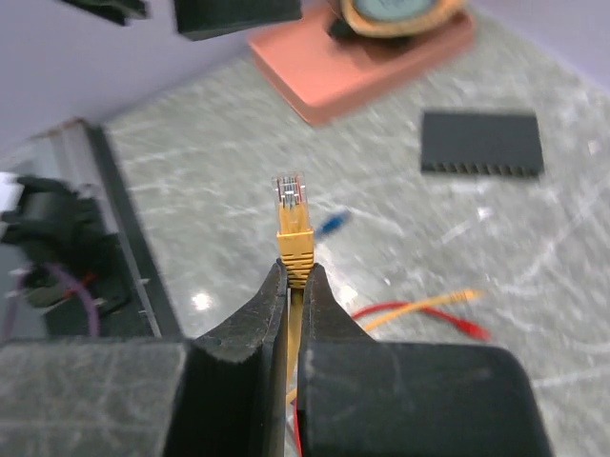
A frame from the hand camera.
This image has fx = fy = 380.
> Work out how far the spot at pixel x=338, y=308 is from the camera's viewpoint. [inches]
3.9 in
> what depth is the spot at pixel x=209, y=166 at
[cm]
59.6 cm
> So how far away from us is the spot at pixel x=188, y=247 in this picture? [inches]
20.9 in
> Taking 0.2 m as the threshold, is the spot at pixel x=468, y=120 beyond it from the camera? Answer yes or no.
yes
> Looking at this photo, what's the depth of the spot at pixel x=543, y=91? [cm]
58.2 cm
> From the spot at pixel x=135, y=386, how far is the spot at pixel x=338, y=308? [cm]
7.0 cm
